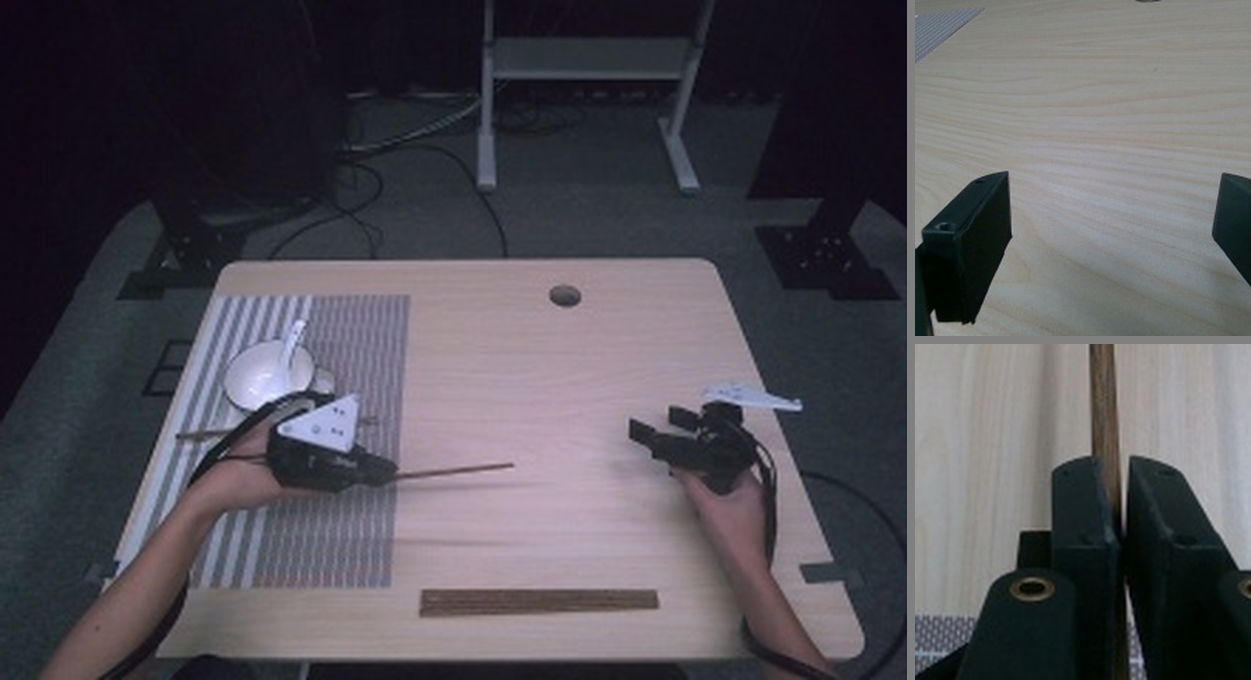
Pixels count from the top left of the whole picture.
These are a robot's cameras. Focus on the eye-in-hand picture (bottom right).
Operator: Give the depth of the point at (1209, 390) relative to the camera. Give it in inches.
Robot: 8.4
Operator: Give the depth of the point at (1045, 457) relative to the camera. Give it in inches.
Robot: 8.1
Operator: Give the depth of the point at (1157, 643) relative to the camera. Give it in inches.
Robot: 3.2
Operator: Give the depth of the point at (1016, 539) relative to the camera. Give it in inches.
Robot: 7.6
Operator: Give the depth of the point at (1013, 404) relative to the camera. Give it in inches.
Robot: 8.5
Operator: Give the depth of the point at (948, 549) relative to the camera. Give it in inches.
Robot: 7.6
